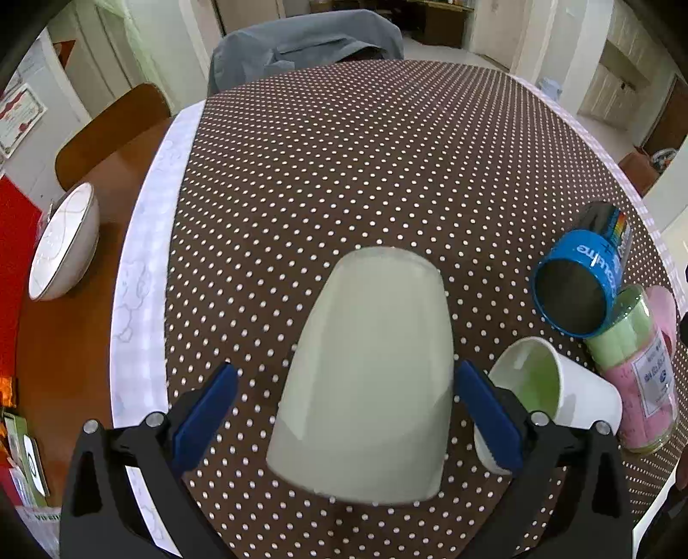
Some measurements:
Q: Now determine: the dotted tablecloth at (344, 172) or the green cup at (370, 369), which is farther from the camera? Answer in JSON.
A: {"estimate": "dotted tablecloth"}
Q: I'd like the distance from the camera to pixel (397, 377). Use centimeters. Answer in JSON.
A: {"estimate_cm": 9.2}
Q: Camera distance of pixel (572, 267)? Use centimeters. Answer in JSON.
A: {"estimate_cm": 12.4}
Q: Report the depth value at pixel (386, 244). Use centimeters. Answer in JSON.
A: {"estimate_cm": 18.9}
